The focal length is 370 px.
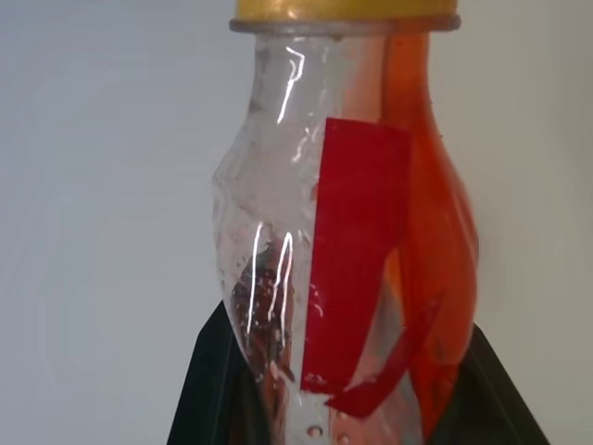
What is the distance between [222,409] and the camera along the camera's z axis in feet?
0.204

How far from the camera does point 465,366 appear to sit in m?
0.069

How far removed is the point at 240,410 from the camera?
64 mm

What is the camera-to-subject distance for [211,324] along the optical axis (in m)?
0.073

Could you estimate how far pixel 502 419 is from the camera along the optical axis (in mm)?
65

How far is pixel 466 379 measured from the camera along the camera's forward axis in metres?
0.068

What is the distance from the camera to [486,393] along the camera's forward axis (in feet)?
0.217

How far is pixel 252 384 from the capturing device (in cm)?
6.4

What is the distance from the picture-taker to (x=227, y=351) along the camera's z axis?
0.066 meters
